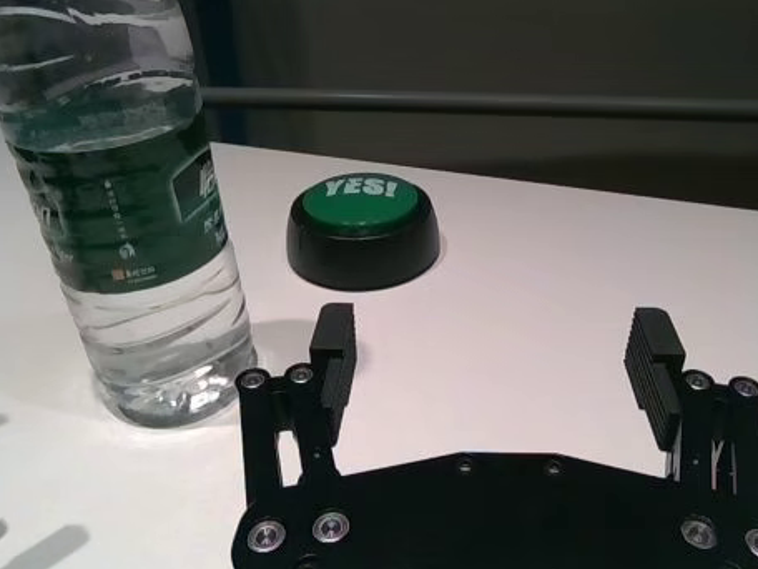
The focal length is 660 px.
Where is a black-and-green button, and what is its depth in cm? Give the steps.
Position in the image: (363, 232)
Edges: (288, 232), (438, 232)
Size in the image = 438 - 288 = 150 px
Real size: about 8.1 cm
Distance from the camera = focal length * real size / size in the image = 660 * 8.1 / 150 = 35.6 cm
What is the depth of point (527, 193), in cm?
44.3
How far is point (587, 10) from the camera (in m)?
0.818
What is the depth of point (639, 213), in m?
0.419
